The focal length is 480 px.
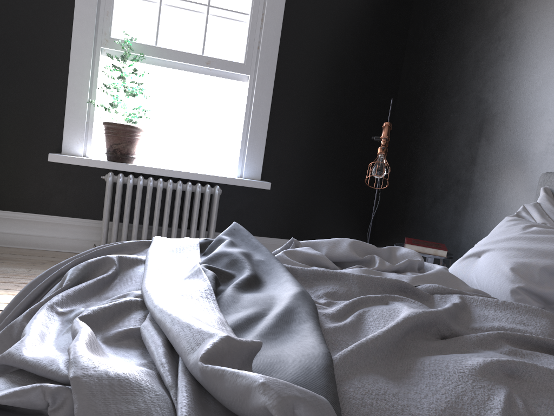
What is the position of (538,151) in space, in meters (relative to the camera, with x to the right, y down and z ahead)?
(1.73, -0.44, 3.17)

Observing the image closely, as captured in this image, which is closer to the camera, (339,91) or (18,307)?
(18,307)

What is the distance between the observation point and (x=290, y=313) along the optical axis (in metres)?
1.30

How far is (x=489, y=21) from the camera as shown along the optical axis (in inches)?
149

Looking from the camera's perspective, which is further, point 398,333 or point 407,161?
point 407,161

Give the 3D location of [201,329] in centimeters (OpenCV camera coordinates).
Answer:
(-16, 23, 99)

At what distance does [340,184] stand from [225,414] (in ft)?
14.4

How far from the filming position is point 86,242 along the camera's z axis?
456 cm

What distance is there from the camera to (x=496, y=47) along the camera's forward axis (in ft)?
12.1

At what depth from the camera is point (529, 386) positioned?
118 cm

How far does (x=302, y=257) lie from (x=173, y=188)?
2.57 m

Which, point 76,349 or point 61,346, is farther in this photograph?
point 61,346

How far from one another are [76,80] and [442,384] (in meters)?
4.11

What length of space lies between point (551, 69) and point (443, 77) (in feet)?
4.16

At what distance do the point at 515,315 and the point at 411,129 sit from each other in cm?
338

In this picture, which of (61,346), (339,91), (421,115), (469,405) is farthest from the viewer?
(339,91)

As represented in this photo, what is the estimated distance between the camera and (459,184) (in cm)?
394

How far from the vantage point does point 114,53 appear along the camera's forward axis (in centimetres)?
436

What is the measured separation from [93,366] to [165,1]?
422 cm

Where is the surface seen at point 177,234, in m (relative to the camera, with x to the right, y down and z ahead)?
(-0.99, 0.17, 4.77)

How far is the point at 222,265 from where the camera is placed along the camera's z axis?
174 cm

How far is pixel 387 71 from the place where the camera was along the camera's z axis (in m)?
5.07

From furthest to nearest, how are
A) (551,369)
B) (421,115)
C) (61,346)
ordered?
(421,115) → (551,369) → (61,346)
